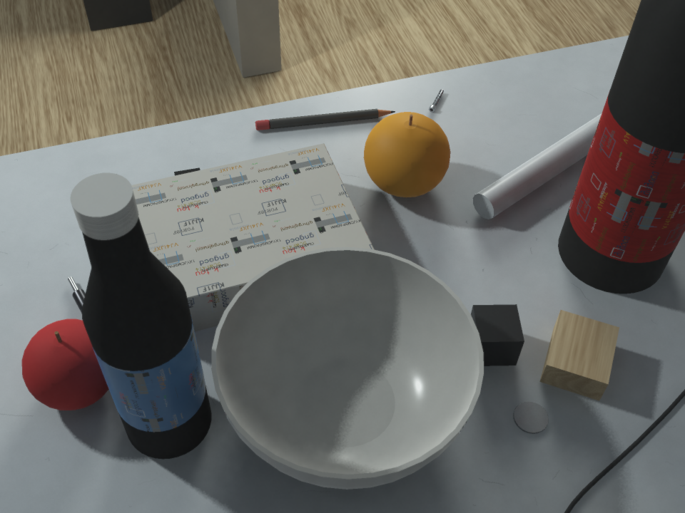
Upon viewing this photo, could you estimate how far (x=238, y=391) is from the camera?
22.02 inches

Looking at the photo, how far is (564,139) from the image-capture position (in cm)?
74.1

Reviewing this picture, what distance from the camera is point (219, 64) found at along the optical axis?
1.828 metres

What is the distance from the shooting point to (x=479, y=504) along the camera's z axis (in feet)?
1.792

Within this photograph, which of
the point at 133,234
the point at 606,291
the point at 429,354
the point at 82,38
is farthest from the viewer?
the point at 82,38

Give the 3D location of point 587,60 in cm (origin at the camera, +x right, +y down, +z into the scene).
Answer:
(25.5, -20.5, 85.3)

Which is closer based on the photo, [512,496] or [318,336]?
[512,496]

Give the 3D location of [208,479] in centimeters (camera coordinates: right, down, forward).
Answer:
(-9.0, 15.1, 55.3)

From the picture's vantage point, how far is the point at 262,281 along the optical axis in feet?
1.895

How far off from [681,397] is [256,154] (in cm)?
41.2

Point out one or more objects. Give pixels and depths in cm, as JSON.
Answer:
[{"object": "bottle", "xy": [139, 324], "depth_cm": 44.8}, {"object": "box", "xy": [245, 222], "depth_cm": 64.2}]

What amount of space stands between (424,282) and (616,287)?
175 mm

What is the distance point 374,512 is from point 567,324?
0.201 m

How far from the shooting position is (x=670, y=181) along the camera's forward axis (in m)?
0.560

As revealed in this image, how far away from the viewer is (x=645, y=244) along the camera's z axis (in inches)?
24.09

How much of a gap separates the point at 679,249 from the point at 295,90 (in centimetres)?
120.3

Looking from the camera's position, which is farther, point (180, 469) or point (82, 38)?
point (82, 38)

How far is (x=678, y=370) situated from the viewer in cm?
61.6
